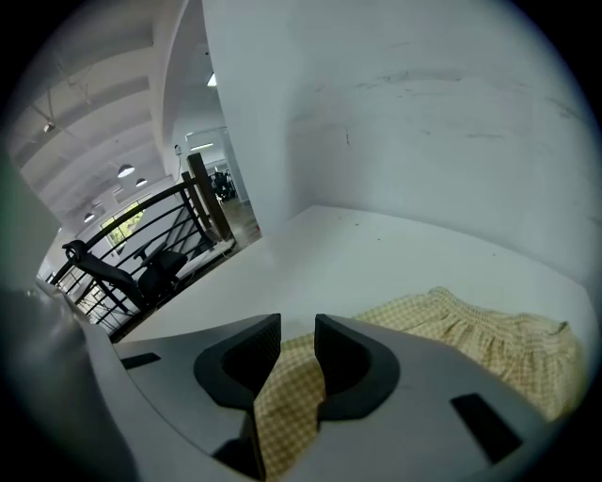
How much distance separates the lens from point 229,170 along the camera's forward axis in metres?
3.99

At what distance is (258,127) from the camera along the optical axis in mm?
412

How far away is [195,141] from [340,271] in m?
5.15

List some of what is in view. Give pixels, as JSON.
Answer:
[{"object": "white wall", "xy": [423, 113]}]

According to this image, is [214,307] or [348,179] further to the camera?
[348,179]

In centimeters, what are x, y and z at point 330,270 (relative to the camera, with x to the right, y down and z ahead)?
(5.1, 4.1, 21.0)

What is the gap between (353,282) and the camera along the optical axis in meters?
0.18

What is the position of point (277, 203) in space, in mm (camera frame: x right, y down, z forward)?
(-83, -166, 571)

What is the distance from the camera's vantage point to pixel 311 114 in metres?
0.28

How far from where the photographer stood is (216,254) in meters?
1.72

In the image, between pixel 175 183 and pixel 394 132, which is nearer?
pixel 394 132

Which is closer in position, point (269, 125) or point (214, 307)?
point (214, 307)

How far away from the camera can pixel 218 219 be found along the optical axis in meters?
1.75

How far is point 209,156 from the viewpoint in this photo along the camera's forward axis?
141.25 inches

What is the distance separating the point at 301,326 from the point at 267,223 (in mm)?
615

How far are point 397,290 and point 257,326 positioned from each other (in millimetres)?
169

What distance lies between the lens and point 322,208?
0.41m

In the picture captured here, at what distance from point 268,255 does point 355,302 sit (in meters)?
0.18
